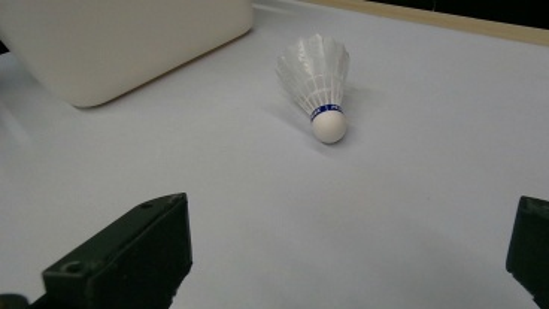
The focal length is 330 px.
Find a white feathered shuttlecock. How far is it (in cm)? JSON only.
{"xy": [321, 84], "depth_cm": 24.5}
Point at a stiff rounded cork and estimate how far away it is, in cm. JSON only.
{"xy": [328, 126], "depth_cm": 23.5}
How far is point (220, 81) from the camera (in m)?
0.341
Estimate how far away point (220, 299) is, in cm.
16.8
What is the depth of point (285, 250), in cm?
18.5
